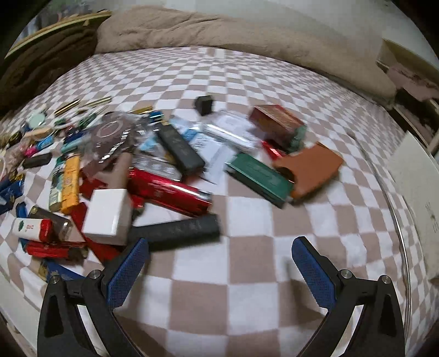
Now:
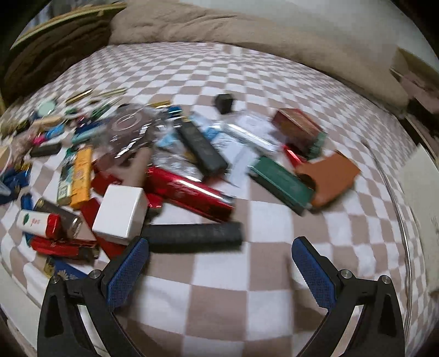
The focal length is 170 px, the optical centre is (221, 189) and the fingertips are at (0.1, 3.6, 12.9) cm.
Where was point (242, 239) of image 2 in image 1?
[220, 234]
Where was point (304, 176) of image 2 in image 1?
[283, 169]
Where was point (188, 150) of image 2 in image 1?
[167, 152]
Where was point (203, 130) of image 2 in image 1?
[182, 132]
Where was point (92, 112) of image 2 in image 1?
[79, 122]
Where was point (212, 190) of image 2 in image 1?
[190, 187]
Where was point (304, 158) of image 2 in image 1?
[284, 152]
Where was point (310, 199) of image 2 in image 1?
[290, 191]
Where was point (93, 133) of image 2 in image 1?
[80, 141]
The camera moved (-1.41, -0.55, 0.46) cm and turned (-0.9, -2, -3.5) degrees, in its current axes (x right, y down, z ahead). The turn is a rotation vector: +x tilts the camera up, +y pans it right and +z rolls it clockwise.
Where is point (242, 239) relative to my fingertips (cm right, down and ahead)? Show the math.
Match in image 1: (220, 234)
Lens distortion: small
Corrected for the turn = (220, 234) rotated by (0.9, 2, 3.5) degrees = (223, 231)
Disparity in x = 223 - 242 = -19 px
Pixels from centre = 223 - 221 = 2 px
Depth = (focal length * move right - pixels from centre * move ahead) / disparity = (170 * (-1.41) - 2 * 0.46) / (-19) = (-239.7 - 0.92) / (-19) = -240.62 / (-19) = 12.7 cm
Right of the camera: about 1.7 cm
Down from the camera: about 3.9 cm
From the fingertips = (right, down, depth) - fingertips = (1.7, 3.9, 12.7) - (0.1, 3.6, 12.9) = (1.6, 0.3, -0.2) cm
Would closing now pinch that exact spot? yes
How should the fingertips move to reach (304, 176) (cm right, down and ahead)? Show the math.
Match in image 1: (283, 169)
Lens distortion: too large to triangulate
Depth by eye: about 15.6 cm
Right of the camera: about 8.4 cm
Down from the camera: about -1.2 cm
From the fingertips = (right, down, depth) - fingertips = (8.4, -1.2, 15.6) - (0.1, 3.6, 12.9) = (8.3, -4.8, 2.7) cm
Would closing now pinch that exact spot? no
